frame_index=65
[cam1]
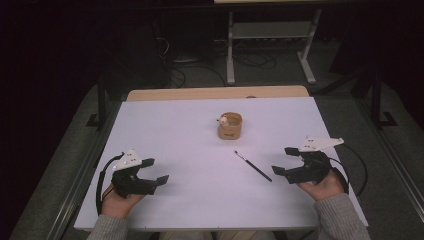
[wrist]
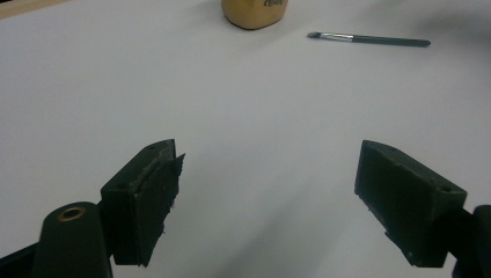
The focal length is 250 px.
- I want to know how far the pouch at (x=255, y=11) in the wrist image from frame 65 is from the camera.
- around 28.5 centimetres
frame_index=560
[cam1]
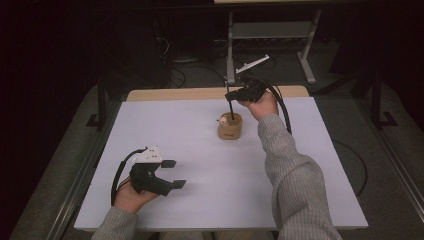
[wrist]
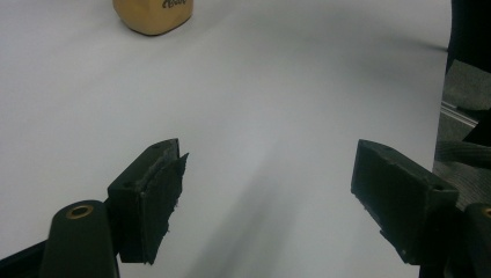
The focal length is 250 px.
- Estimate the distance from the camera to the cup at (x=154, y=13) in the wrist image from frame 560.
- around 24.3 centimetres
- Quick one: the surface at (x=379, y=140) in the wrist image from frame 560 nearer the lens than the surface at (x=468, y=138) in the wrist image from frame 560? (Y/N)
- Y
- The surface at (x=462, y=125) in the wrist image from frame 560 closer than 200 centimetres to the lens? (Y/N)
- Y
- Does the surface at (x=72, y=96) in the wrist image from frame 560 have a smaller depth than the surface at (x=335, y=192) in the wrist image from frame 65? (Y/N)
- N
